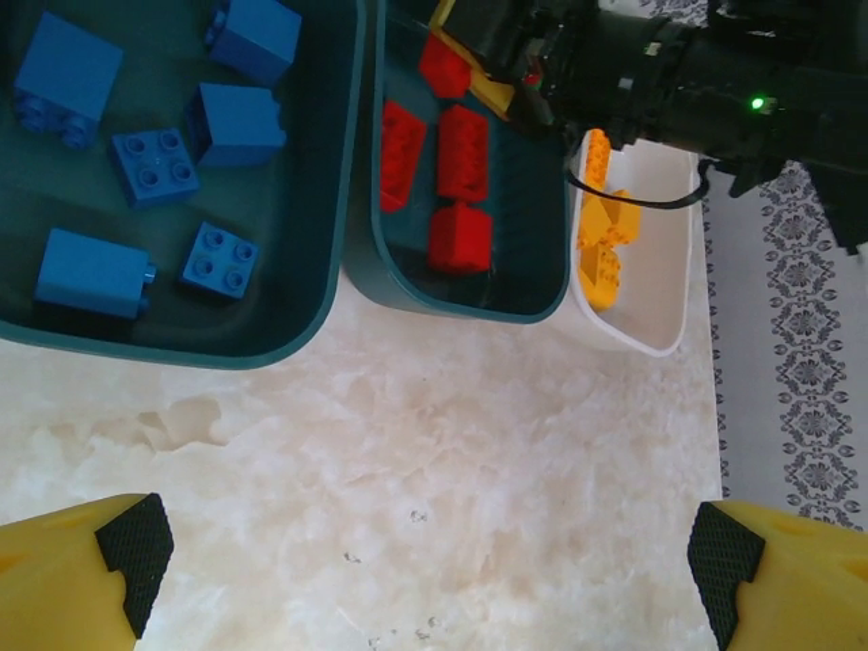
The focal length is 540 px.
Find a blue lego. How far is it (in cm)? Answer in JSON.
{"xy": [68, 73], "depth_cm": 22.9}
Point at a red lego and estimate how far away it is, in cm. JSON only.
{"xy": [404, 129], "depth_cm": 35.2}
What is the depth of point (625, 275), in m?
0.517
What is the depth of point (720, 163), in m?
0.267
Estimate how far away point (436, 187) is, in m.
0.394
